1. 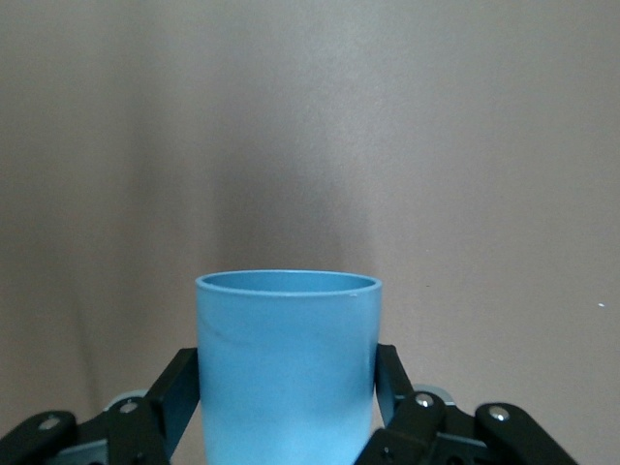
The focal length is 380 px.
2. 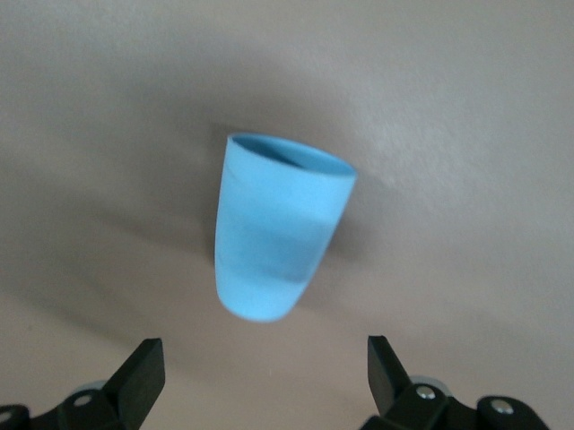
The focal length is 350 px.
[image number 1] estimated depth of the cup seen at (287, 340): 12.4 centimeters
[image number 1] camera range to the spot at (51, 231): 23.9 centimeters
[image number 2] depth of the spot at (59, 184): 26.2 centimeters
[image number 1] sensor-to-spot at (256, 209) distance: 23.5 centimeters
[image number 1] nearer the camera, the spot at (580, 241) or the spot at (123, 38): the spot at (580, 241)
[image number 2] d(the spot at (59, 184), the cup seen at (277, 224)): 19.0 centimeters
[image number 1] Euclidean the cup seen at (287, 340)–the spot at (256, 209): 12.4 centimeters
